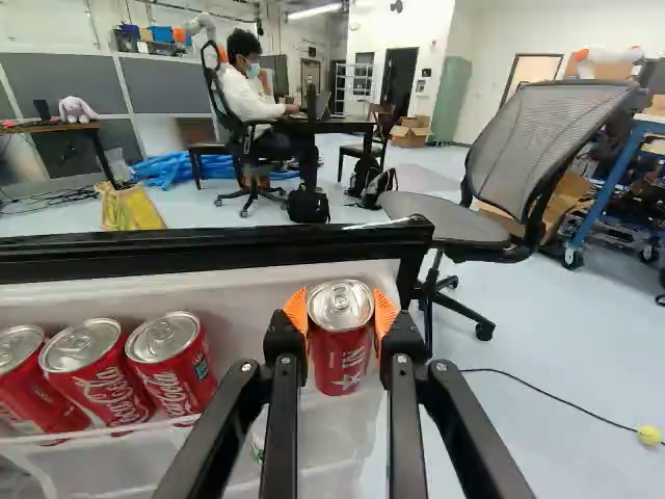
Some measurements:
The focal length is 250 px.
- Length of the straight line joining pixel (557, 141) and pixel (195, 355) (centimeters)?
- Around 109 centimeters.
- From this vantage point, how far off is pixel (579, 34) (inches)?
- Around 178 inches.
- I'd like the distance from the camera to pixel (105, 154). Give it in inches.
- Around 95 inches.
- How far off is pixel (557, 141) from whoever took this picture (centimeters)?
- Around 78 centimeters.
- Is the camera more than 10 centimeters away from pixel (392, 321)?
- Yes.
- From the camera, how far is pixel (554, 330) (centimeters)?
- Around 126 centimeters.
